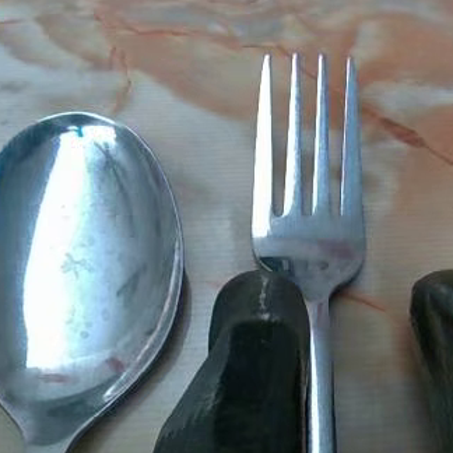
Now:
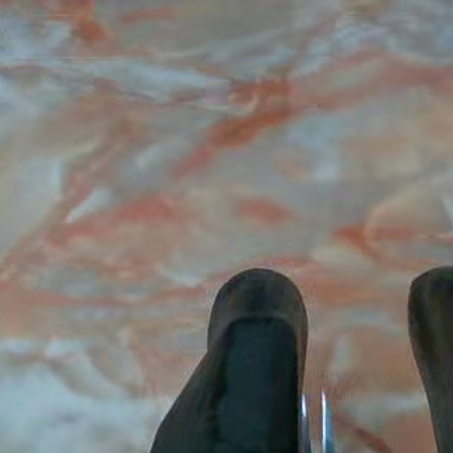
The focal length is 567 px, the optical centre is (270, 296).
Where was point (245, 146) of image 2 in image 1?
out of view
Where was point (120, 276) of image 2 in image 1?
out of view
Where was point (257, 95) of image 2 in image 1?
out of view
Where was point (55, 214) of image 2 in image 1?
out of view
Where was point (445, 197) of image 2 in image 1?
out of view
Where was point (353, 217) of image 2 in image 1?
out of view
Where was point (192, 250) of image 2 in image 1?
out of view
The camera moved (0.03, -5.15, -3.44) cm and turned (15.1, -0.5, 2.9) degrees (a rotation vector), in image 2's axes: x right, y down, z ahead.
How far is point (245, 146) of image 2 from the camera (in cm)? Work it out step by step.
Match in image 1: out of view, so can't triangulate
Depth by eye: about 31.9 cm
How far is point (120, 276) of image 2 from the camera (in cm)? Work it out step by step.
Match in image 1: out of view, so can't triangulate
Depth by eye: about 24.0 cm
